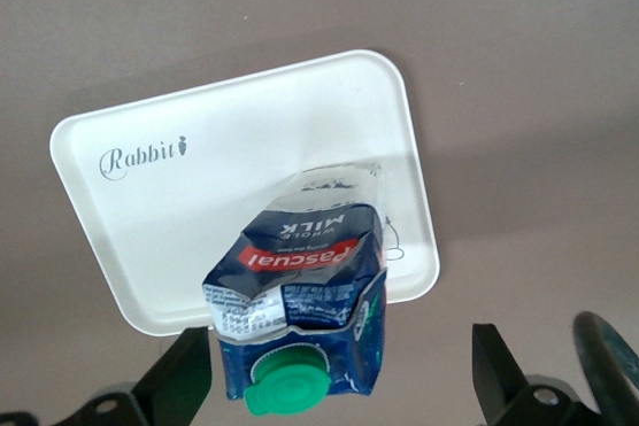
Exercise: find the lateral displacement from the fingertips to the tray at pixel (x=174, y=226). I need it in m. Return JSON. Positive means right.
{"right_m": -0.164}
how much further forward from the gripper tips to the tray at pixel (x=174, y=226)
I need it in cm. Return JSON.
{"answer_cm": 23.7}
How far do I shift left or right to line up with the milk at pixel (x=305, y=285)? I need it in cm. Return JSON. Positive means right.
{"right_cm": -1.4}
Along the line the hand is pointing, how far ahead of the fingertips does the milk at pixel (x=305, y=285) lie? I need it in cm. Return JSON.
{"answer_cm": 0.9}
